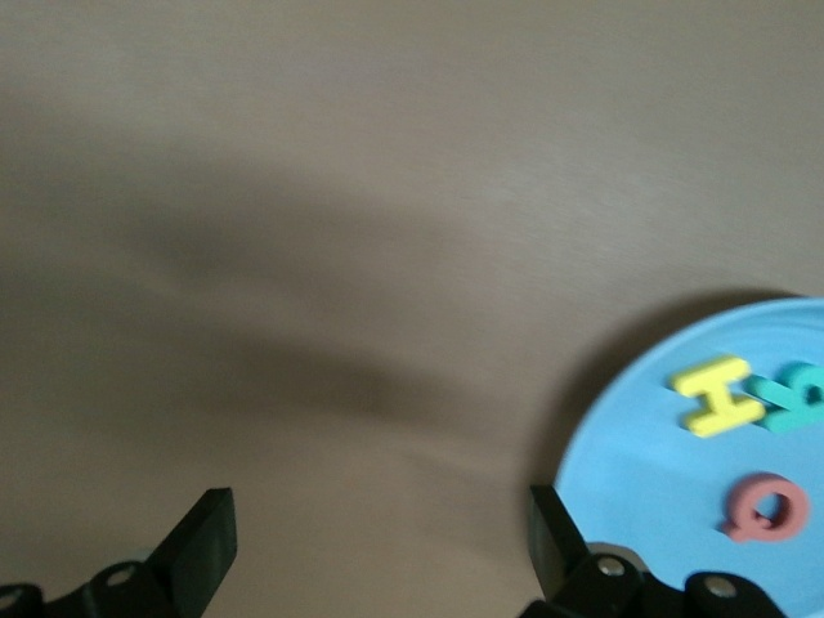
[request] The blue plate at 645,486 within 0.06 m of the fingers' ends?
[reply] no
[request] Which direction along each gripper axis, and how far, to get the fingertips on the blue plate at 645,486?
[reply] right: 0.120 m, down: 0.030 m, forward: 0.064 m
